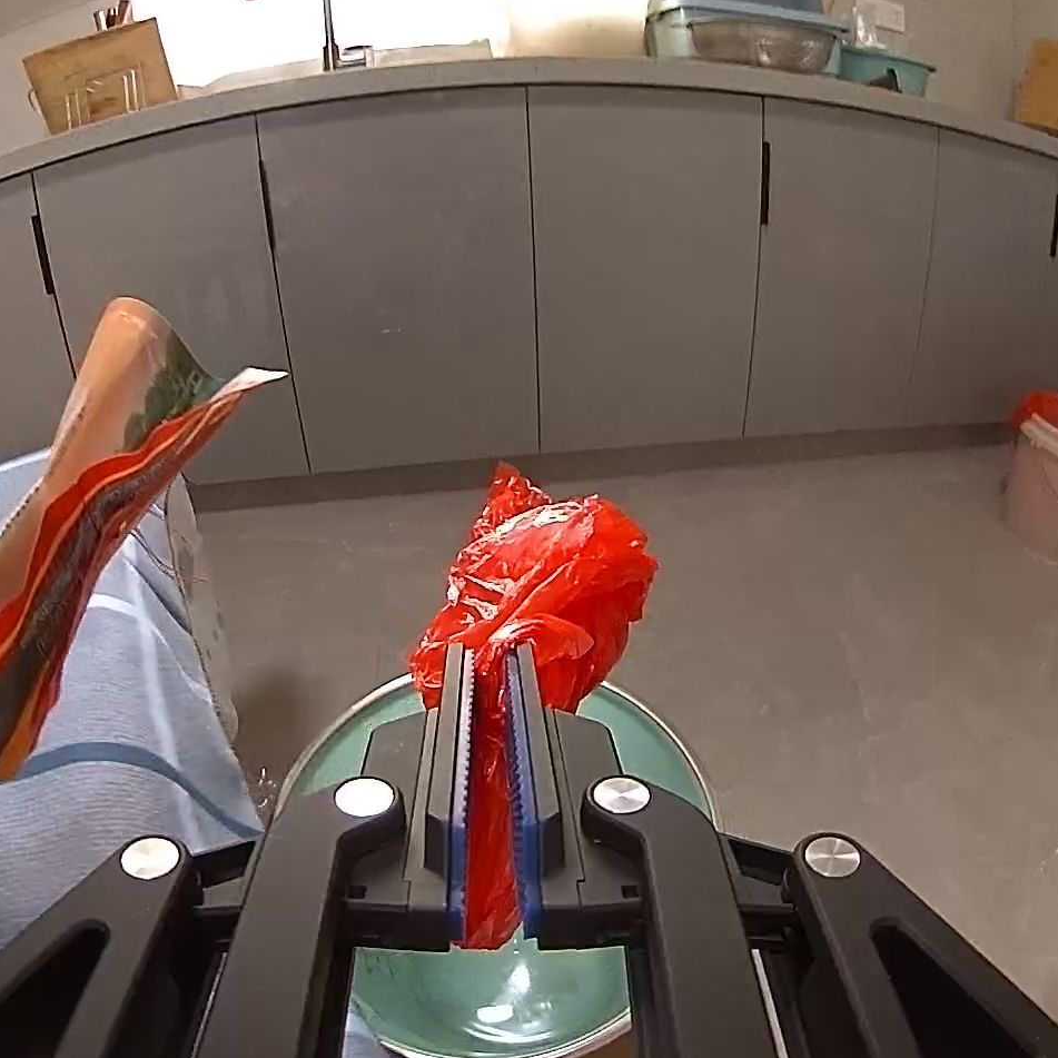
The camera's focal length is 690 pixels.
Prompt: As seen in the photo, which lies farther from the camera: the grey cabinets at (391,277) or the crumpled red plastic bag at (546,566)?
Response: grey cabinets

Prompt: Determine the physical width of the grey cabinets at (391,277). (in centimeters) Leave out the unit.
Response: 42.2

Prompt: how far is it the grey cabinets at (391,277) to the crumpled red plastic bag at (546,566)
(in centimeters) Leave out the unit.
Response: 100.2

